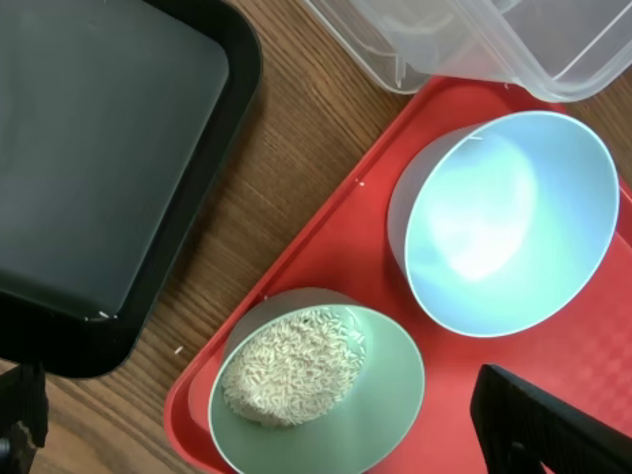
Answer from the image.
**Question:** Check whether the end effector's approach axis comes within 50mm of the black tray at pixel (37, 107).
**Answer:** No

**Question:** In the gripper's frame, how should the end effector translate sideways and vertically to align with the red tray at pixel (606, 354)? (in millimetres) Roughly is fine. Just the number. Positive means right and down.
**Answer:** [255, 151]

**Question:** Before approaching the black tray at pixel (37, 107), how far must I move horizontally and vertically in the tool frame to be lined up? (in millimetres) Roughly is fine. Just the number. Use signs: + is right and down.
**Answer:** [-107, -34]

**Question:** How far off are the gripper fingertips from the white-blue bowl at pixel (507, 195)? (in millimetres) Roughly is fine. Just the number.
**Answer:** 232

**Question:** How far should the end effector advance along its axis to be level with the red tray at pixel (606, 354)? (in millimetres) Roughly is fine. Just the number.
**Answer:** 180

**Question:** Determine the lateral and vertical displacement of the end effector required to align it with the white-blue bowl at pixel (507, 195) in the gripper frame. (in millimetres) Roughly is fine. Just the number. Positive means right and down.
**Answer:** [148, 24]

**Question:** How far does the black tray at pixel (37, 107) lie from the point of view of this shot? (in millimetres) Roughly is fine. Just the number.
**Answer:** 209

